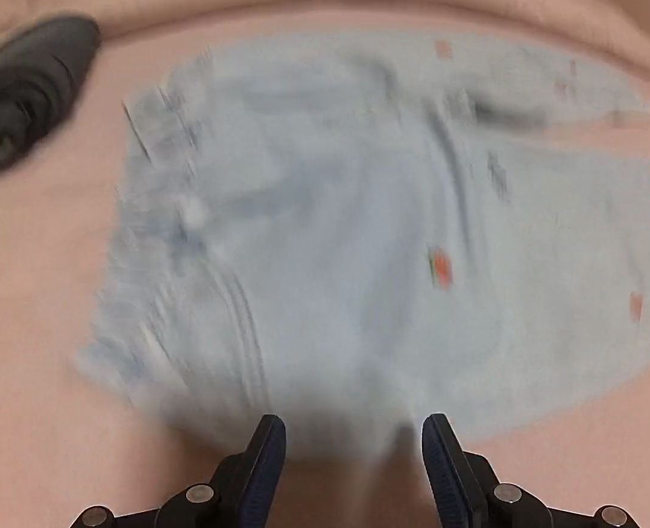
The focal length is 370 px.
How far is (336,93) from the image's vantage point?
277mm

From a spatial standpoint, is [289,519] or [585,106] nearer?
[289,519]

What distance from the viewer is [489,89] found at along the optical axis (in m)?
0.314

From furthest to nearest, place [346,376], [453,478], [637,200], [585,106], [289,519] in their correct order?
[585,106]
[637,200]
[346,376]
[289,519]
[453,478]

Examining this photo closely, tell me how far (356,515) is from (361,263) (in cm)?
12.0

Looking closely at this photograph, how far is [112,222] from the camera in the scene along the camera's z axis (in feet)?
0.704

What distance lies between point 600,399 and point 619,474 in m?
0.047

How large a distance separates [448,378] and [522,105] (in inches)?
11.43

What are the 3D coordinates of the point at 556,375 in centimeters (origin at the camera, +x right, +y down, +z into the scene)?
(12.4, 5.6, 16.6)

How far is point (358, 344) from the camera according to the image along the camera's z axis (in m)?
0.171

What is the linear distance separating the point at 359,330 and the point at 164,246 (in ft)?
0.398

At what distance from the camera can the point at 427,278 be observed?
0.609 ft

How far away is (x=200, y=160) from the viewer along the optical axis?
23.6cm

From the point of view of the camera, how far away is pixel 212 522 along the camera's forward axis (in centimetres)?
6.5

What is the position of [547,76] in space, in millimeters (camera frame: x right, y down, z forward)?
(272, -255, 374)

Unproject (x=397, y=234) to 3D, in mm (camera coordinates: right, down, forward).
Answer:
(39, -17, 199)

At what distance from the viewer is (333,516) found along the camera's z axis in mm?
131

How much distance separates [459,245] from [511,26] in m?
0.549

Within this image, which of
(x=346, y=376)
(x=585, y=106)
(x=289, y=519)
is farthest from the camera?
(x=585, y=106)

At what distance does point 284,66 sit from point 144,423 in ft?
1.002

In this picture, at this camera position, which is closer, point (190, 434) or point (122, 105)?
point (190, 434)

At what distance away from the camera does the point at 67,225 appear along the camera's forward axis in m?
0.213

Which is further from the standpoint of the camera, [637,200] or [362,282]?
[637,200]
